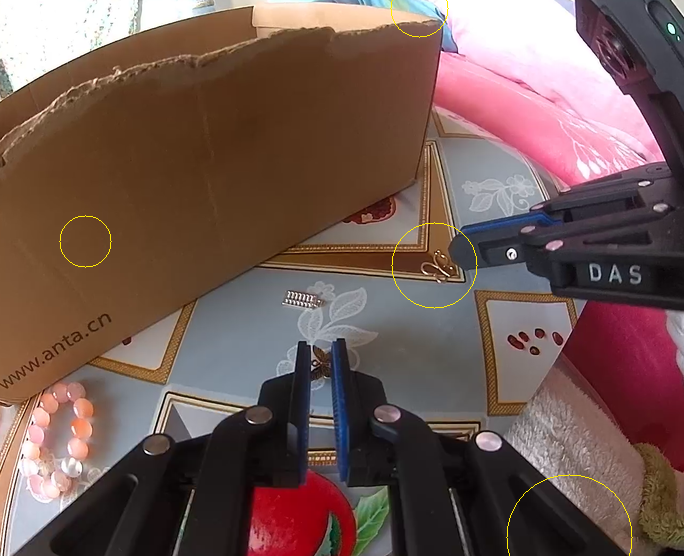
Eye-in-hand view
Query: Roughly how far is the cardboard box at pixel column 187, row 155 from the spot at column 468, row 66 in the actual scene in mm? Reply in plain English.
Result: I get 457 mm.
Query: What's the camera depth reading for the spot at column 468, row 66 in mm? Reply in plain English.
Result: 379 mm from the camera.
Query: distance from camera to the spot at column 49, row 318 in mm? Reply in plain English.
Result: Approximately 91 mm.
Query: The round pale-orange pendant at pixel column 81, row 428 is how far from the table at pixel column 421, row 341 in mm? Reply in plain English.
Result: My estimate is 159 mm.
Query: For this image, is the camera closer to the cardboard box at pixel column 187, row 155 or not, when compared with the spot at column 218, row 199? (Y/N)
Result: Y.
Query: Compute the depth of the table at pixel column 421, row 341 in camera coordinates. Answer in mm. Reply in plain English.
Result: The camera is 143 mm from the table at pixel column 421, row 341.
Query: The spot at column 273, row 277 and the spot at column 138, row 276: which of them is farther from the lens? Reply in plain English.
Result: The spot at column 273, row 277, by depth.
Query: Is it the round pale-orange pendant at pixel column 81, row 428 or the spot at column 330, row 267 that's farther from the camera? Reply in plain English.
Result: I think the spot at column 330, row 267.
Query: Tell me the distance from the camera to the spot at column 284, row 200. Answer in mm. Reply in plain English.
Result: Its depth is about 146 mm.
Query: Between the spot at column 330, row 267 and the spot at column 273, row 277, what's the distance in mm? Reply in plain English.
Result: Approximately 30 mm.
